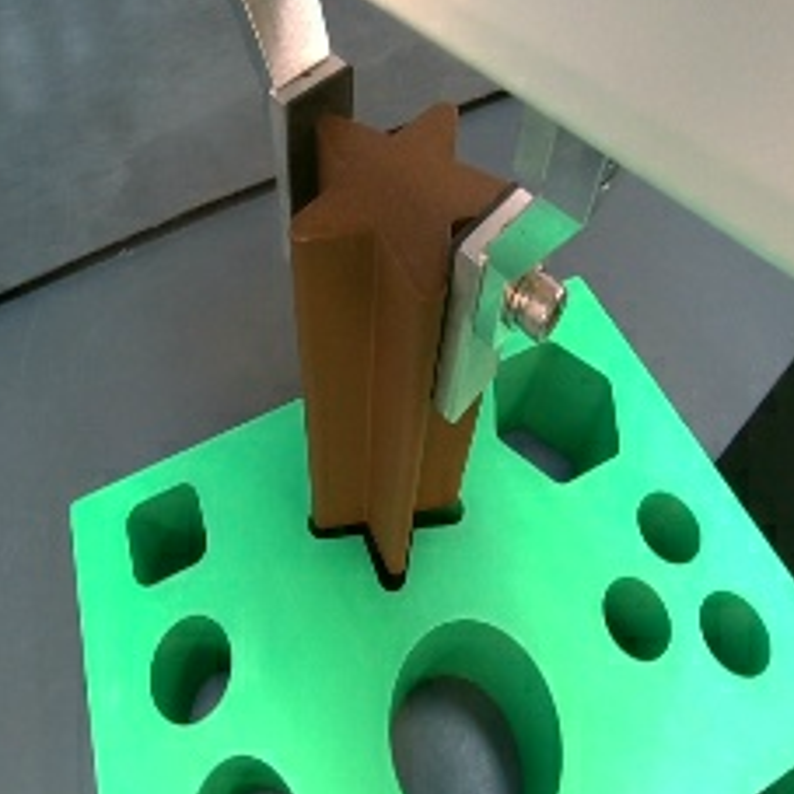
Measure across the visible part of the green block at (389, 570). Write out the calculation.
Actual size ≈ 24.6 cm
Edges: (78, 570), (781, 570)
Size in pixels = 781 - 78 = 703 px
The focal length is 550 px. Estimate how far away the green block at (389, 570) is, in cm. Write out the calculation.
Distance = focal length * actual size / size in pixels = 550 * 24.6 / 703 = 19.2 cm
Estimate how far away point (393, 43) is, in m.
0.375
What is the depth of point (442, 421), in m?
0.159
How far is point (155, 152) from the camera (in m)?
0.335
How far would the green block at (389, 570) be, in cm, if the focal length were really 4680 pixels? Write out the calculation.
Distance = focal length * actual size / size in pixels = 4680 * 24.6 / 703 = 163.8 cm
